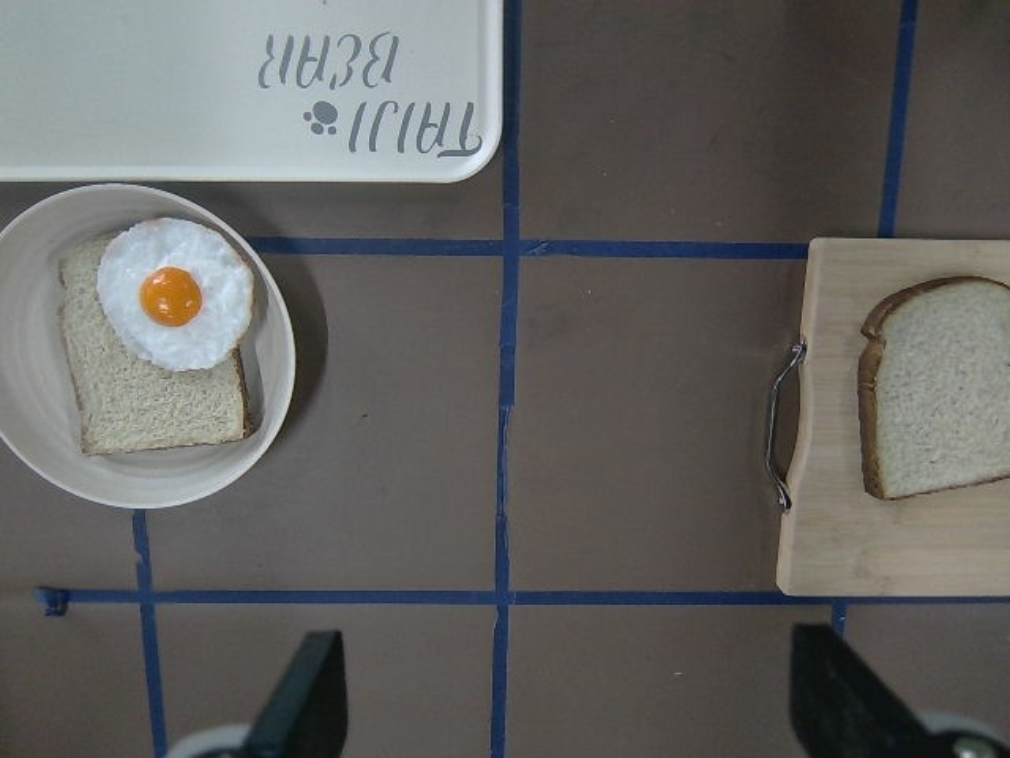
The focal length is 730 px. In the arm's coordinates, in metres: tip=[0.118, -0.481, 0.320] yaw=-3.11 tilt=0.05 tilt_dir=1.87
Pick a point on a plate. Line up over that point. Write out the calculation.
Plate: at (40, 419)
Spot straight below the gripper: (521, 397)
Offset right in the image ≈ -0.307 m
Offset up in the image ≈ -0.006 m
Image right, in the arm's axes = (cos(yaw), sin(yaw)) = (cos(-3.11), sin(-3.11)) = (-1.000, -0.032)
Image up, in the arm's axes = (-sin(yaw), cos(yaw)) = (0.032, -1.000)
Move = offset right · image right + offset up · image up = -0.307 · (-1.000, -0.032) + (-0.006) · (0.032, -1.000) = (0.307, 0.016) m
Target = tip + move = (0.118, -0.481) + (0.307, 0.016) = (0.425, -0.465) m
Length of the move = √(0.307² + 0.016²) = 0.307 m
Lined up to begin with (within 0.02 m)? 0.307 ≥ 0.02, so no
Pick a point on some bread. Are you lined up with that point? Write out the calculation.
Bread: at (935, 362)
Spot straight below the gripper: (521, 397)
Offset right in the image ≈ 0.256 m
Offset up in the image ≈ 0.022 m
Image right, in the arm's axes = (cos(yaw), sin(yaw)) = (cos(-3.11), sin(-3.11)) = (-1.000, -0.032)
Image up, in the arm's axes = (-sin(yaw), cos(yaw)) = (0.032, -1.000)
Move = offset right · image right + offset up · image up = 0.256 · (-1.000, -0.032) + 0.022 · (0.032, -1.000) = (-0.255, -0.030) m
Target = tip + move = (0.118, -0.481) + (-0.255, -0.030) = (-0.137, -0.511) m
Length of the move = √((-0.255)² + (-0.030)²) = 0.257 m
Lined up (within 0.02 m)? 0.257 ≥ 0.02, so no
